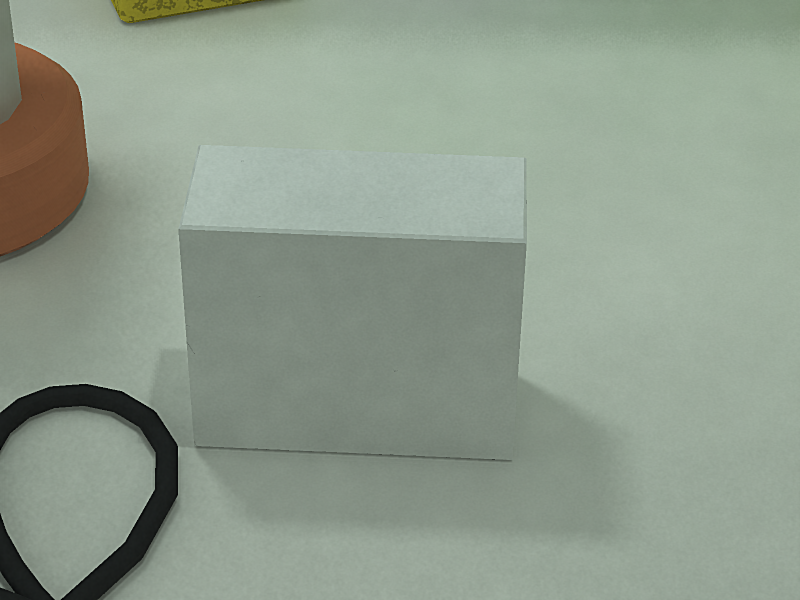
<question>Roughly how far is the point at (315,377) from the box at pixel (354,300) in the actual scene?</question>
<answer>1.1 inches</answer>
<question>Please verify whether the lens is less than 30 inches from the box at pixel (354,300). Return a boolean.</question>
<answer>true</answer>
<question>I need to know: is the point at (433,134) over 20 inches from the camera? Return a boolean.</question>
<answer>true</answer>
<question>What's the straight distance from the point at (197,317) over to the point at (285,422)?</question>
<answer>1.6 inches</answer>
